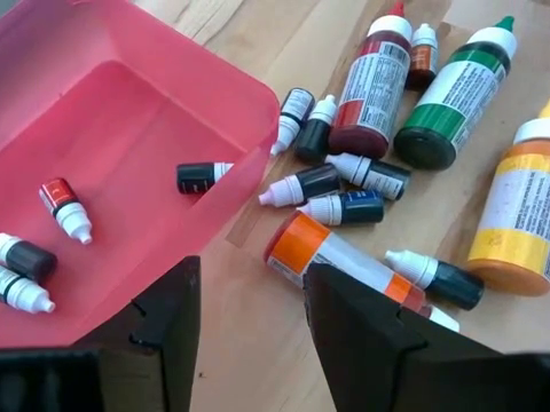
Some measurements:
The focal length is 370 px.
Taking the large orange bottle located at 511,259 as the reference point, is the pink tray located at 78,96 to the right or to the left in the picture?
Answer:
left
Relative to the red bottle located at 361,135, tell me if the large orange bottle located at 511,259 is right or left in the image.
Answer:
right
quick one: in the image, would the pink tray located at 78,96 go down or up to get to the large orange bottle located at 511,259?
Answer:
down
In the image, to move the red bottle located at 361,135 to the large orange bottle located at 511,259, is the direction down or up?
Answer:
down
